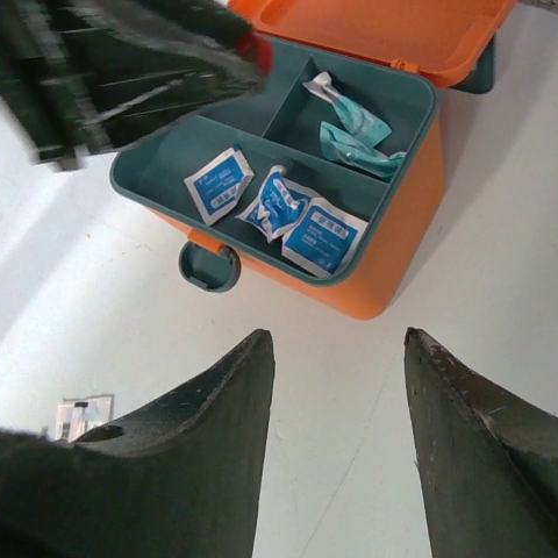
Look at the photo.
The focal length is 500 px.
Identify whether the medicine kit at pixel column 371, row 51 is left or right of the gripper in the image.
Right.
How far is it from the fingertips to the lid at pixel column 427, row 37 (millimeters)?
323 millimeters.
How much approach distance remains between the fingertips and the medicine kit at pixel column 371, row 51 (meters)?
0.287 meters.
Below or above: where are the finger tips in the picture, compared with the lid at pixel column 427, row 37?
Below.
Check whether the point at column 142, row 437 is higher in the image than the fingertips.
No.
